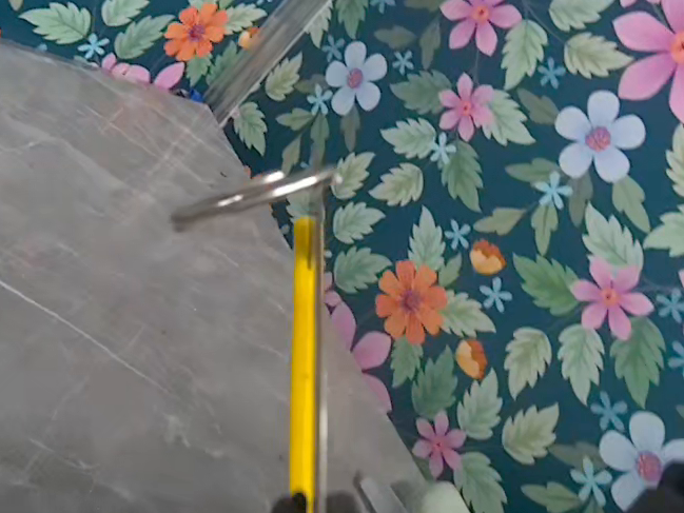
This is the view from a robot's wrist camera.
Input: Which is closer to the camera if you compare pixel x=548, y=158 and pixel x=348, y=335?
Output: Going with pixel x=548, y=158.
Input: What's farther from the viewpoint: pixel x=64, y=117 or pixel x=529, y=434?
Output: Pixel x=529, y=434.
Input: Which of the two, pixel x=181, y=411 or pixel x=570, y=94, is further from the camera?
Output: Pixel x=570, y=94, it's more distant.
